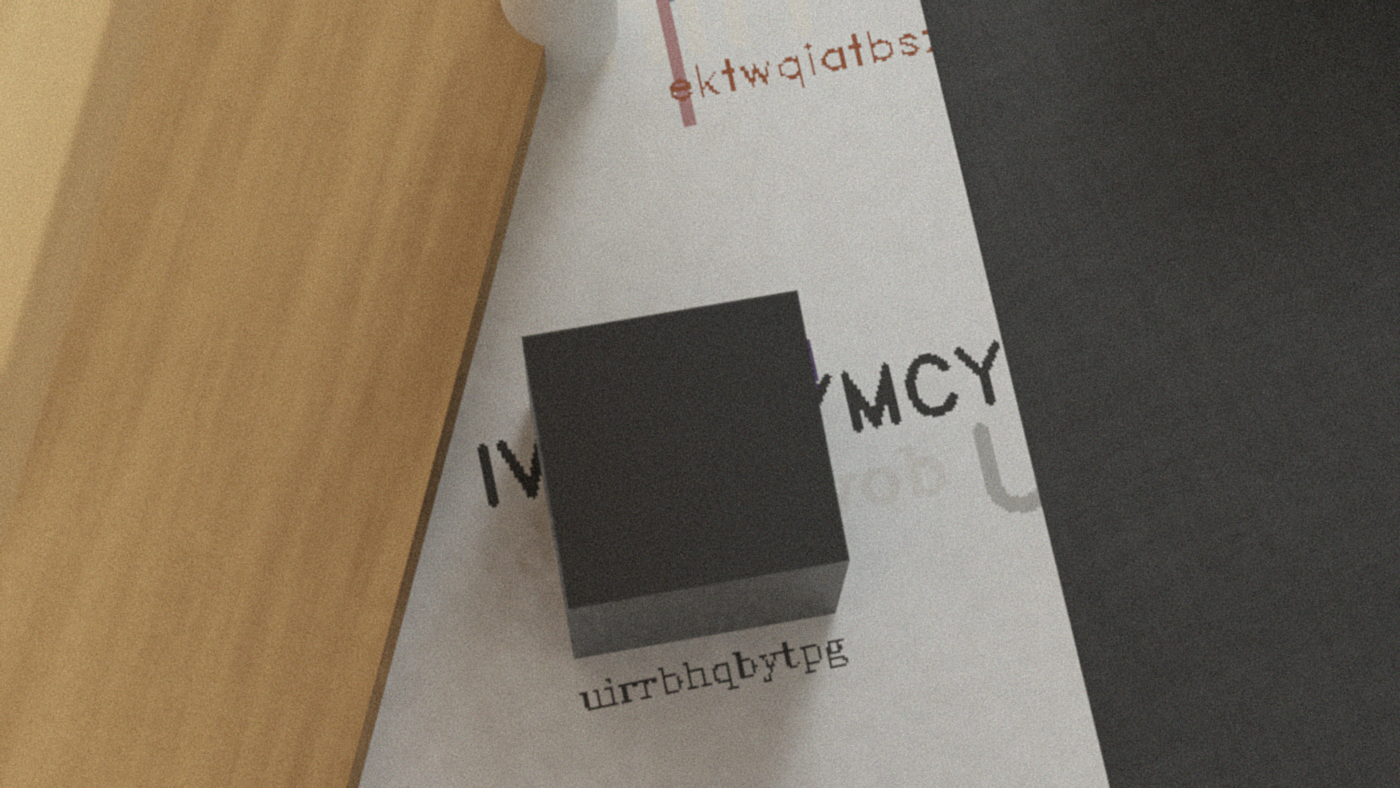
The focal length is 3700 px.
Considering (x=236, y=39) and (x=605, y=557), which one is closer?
(x=605, y=557)

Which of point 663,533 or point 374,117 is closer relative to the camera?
point 663,533

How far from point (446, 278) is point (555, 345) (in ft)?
0.102

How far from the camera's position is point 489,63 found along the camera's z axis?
0.512m

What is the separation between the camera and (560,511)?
1.554 ft

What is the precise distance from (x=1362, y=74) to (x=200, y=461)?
17.3cm

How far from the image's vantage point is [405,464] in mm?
498

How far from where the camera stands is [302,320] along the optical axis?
0.502 meters

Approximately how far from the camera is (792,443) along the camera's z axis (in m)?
0.476

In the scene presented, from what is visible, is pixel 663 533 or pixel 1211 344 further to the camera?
pixel 1211 344

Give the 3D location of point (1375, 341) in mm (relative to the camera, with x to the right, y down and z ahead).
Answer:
(95, -7, 519)

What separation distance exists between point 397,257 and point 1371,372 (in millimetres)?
137

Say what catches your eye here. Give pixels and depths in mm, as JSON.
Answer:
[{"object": "block", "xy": [686, 473], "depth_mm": 475}]

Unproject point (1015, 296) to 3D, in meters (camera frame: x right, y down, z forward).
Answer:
(0.044, -0.014, 0.520)

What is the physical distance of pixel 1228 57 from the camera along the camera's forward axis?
1.736 ft

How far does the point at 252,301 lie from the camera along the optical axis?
50.3 centimetres

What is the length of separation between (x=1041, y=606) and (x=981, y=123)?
0.070m

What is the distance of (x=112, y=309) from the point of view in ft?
1.648
